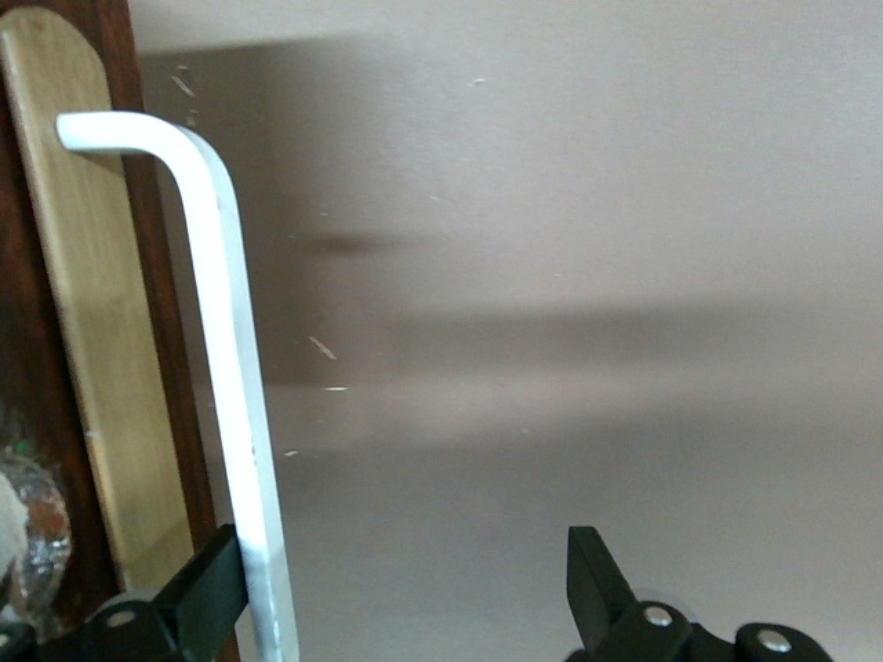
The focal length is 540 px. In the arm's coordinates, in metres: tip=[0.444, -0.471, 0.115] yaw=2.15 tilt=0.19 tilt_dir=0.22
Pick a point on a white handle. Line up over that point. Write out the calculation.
White handle: pixel (236, 388)
Where the gripper would land: (441, 393)
Error right in the image ≈ -0.037 m
Error up in the image ≈ 0.058 m
Image right, in the arm's axes = (cos(yaw), sin(yaw)) = (cos(2.15), sin(2.15)) = (-0.547, 0.837)
Image up, in the arm's axes = (-sin(yaw), cos(yaw)) = (-0.837, -0.547)
Move = error right × image right + error up × image up = -0.037 × (-0.547, 0.837) + 0.058 × (-0.837, -0.547) = (-0.028, -0.063) m
Goal = tip + move = (0.444, -0.471) + (-0.028, -0.063) = (0.416, -0.534) m
Length of the move = √((-0.028)² + (-0.063)²) = 0.069 m
Lined up before moving (within 0.02 m)? 0.069 ≥ 0.02, so no
